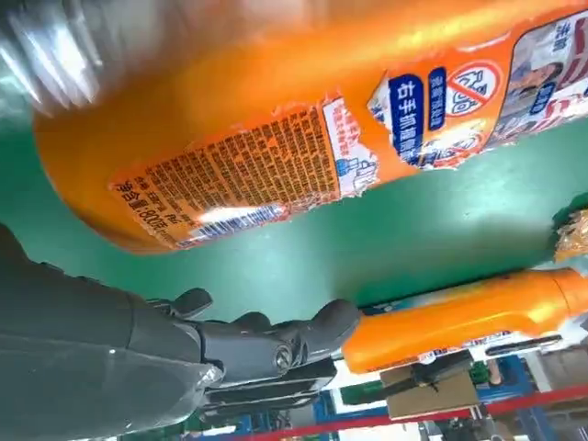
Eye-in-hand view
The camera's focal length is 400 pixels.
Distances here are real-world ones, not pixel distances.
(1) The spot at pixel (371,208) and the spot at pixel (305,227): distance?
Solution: Somewhere around 0.048 metres.
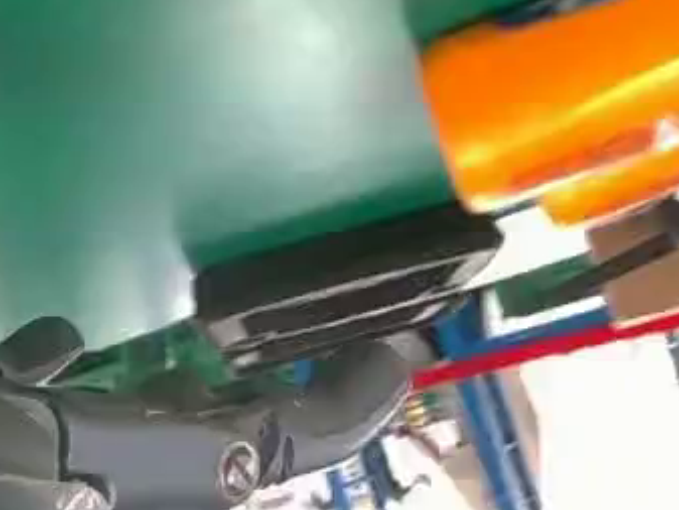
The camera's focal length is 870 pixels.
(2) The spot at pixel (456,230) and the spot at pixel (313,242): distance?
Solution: Somewhere around 0.109 metres.
